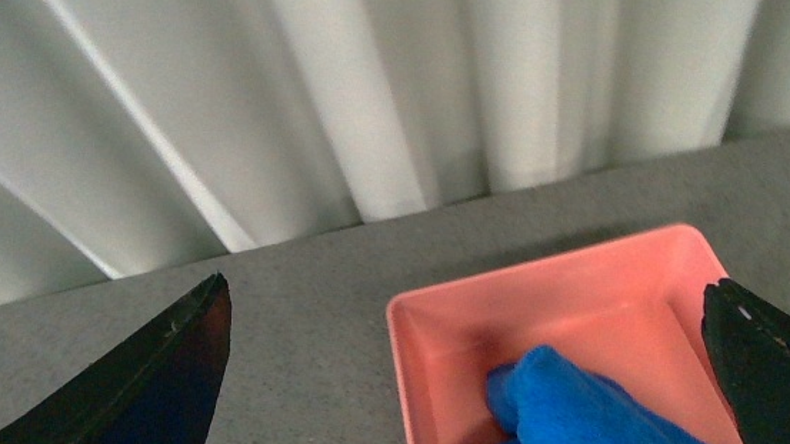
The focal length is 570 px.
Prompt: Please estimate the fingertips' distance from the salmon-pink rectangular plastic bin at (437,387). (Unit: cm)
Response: 42.2 cm

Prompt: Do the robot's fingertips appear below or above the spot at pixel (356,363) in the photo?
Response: Above

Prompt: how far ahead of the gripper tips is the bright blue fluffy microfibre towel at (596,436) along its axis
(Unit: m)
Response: 0.123 m

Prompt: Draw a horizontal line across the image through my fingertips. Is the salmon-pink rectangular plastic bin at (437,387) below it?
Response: Yes

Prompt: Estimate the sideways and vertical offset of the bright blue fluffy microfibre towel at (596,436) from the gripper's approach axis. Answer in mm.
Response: Right: 96 mm, then down: 220 mm

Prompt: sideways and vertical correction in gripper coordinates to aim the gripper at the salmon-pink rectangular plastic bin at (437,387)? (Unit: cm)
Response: Right: 1.6 cm, then down: 33.9 cm

